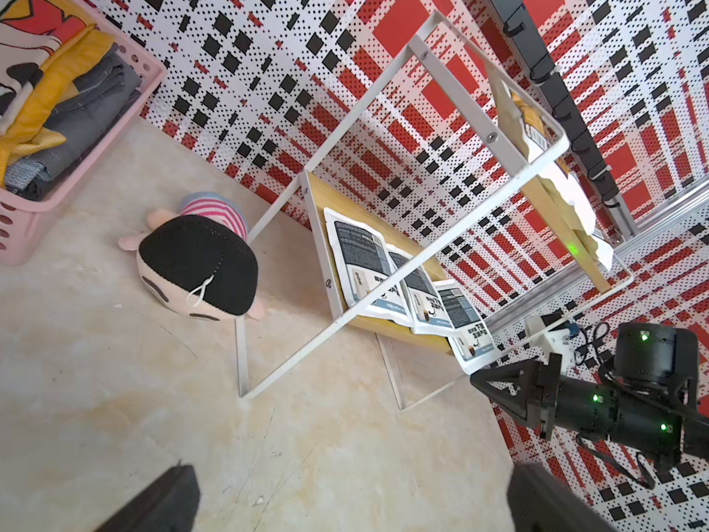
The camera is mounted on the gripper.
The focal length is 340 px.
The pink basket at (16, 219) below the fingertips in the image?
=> No.
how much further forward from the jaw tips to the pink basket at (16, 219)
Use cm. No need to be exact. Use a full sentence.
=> Projected onto the approach axis, the distance from the fingertips to the pink basket at (16, 219) comes to 18 centimeters.
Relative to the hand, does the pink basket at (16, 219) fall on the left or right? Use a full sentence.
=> The lateral correction needed for the pink basket at (16, 219) is to the left.
